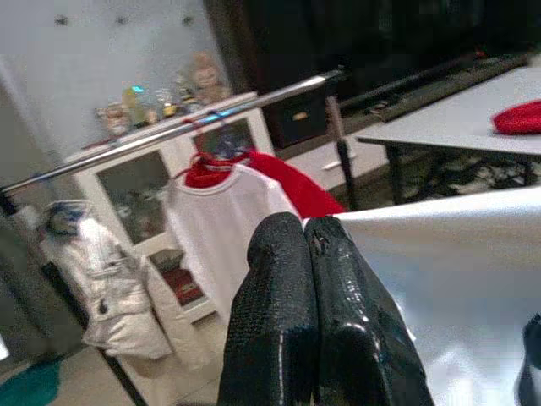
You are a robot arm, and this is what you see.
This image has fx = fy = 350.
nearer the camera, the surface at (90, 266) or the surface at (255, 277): surface at (255, 277)
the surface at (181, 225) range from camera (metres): 0.818
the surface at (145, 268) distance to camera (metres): 0.628
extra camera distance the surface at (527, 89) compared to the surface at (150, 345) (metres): 0.220
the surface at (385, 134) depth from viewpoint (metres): 0.892
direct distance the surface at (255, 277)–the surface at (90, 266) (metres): 0.606
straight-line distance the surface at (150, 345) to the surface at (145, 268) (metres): 0.158
